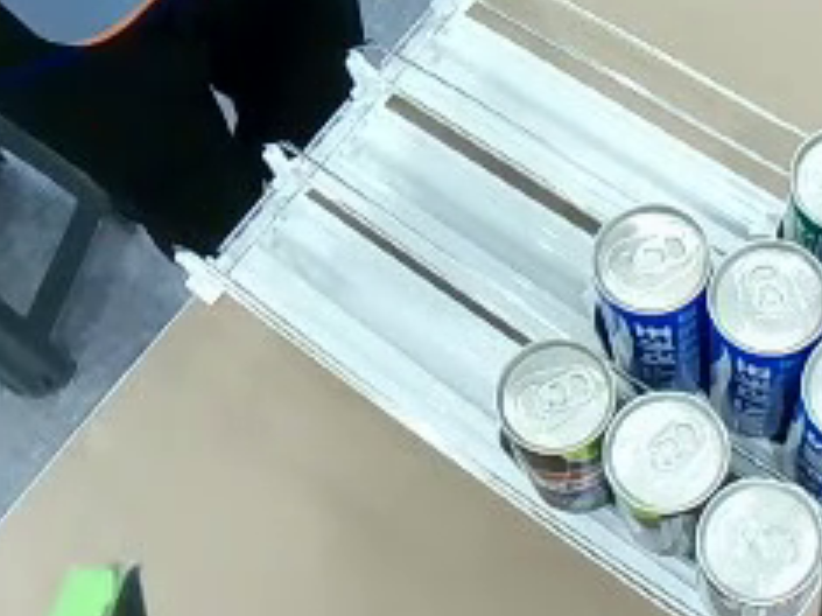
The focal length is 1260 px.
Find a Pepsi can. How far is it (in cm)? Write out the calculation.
Pixel: (648, 257)
Edge pixels: (596, 299), (704, 299)
Apparent size = 704 − 596 = 108 px
Actual size ≈ 4.5 cm
Depth = focal length × actual size / apparent size = 1260 × 4.5 / 108 = 52.5 cm
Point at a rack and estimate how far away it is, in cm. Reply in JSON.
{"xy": [417, 246], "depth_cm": 69.7}
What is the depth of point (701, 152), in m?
0.698
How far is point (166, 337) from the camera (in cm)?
70.0
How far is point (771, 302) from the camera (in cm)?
50.7
